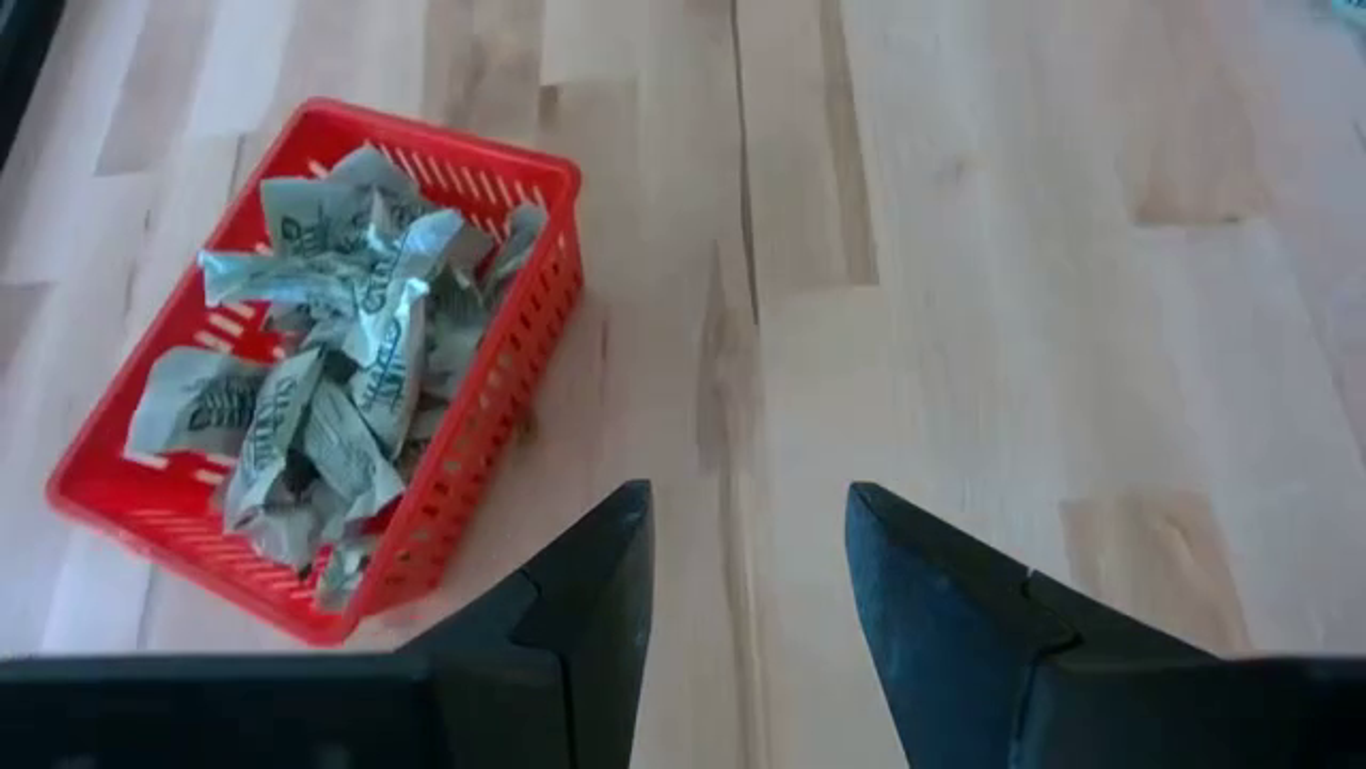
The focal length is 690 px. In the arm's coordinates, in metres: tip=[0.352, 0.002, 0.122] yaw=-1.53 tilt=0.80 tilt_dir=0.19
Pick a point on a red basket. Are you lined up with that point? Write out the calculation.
Red basket: at (139, 494)
Spot straight below the gripper: (780, 609)
Offset right in the picture ≈ -0.196 m
Offset up in the picture ≈ 0.031 m
Picture right, in the arm's axes = (cos(yaw), sin(yaw)) = (cos(-1.53), sin(-1.53)) = (0.041, -0.999)
Picture up, in the arm's axes = (-sin(yaw), cos(yaw)) = (0.999, 0.041)
Move = offset right × picture right + offset up × picture up = -0.196 × (0.041, -0.999) + 0.031 × (0.999, 0.041) = (0.023, 0.197) m
Goal = tip + move = (0.352, 0.002) + (0.023, 0.197) = (0.375, 0.199) m
Distance to move = √(0.023² + 0.197²) = 0.198 m
Lined up (within 0.02 m)? 0.198 ≥ 0.02, so no
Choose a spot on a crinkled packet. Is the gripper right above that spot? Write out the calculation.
Crinkled packet: at (197, 406)
Spot straight below the gripper: (780, 609)
Offset right in the picture ≈ -0.174 m
Offset up in the picture ≈ 0.055 m
Picture right, in the arm's axes = (cos(yaw), sin(yaw)) = (cos(-1.53), sin(-1.53)) = (0.041, -0.999)
Picture up, in the arm's axes = (-sin(yaw), cos(yaw)) = (0.999, 0.041)
Move = offset right × picture right + offset up × picture up = -0.174 × (0.041, -0.999) + 0.055 × (0.999, 0.041) = (0.048, 0.176) m
Goal = tip + move = (0.352, 0.002) + (0.048, 0.176) = (0.400, 0.178) m
Distance to move = √(0.048² + 0.176²) = 0.182 m
Lined up (within 0.02 m)? 0.182 ≥ 0.02, so no
